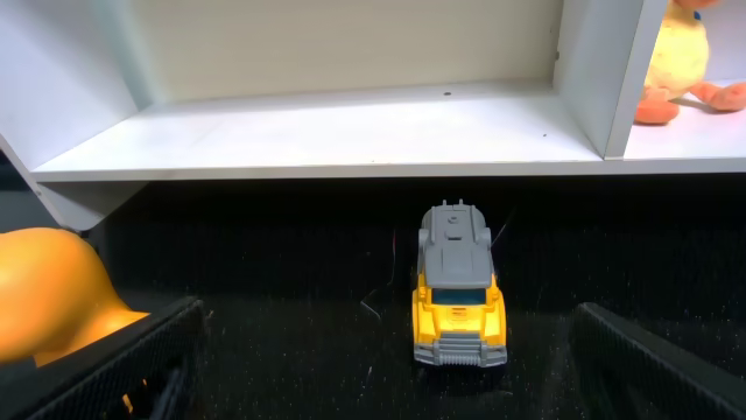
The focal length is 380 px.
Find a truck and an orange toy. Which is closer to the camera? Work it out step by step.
Truck: pixel (459, 322), depth ≈ 22.5 cm
Orange toy: pixel (63, 309), depth ≈ 18.4 cm
Comparison: 18.4 < 22.5
Closer: orange toy
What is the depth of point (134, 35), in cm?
48.2
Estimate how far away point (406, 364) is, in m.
0.253
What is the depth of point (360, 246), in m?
0.361
